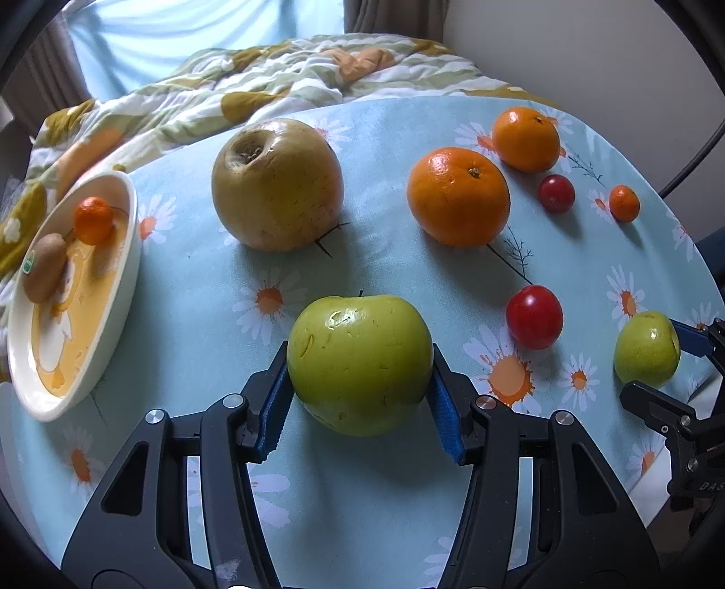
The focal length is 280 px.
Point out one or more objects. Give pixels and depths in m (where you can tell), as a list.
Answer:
- daisy-print tablecloth (190, 317): 0.133 m
- brownish pear (277, 184): 0.111 m
- small mandarin (93, 220)
- quilt (295, 68)
- kiwi (43, 272)
- white plate (129, 254): 0.113 m

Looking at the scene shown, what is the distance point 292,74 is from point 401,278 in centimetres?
74.5

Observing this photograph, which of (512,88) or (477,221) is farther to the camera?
(512,88)

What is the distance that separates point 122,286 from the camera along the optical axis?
0.106 m

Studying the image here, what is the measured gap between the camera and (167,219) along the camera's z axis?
0.164 meters

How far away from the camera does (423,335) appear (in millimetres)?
89

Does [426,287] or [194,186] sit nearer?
[426,287]

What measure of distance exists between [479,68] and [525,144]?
1028 millimetres

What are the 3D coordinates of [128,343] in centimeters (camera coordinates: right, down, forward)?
(-14.3, 4.1, 12.3)

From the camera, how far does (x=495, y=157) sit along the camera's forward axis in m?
0.196

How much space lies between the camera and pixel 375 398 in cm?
7.7

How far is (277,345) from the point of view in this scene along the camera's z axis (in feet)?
0.423

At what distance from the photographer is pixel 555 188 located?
0.515 ft

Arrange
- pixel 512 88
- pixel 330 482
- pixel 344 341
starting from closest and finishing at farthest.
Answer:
1. pixel 344 341
2. pixel 330 482
3. pixel 512 88

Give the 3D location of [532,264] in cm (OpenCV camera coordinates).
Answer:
(10.8, -0.8, 15.2)

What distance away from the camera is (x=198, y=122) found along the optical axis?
47.4 centimetres

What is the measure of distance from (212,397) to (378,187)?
157 millimetres

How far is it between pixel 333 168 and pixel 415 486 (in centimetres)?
15.5
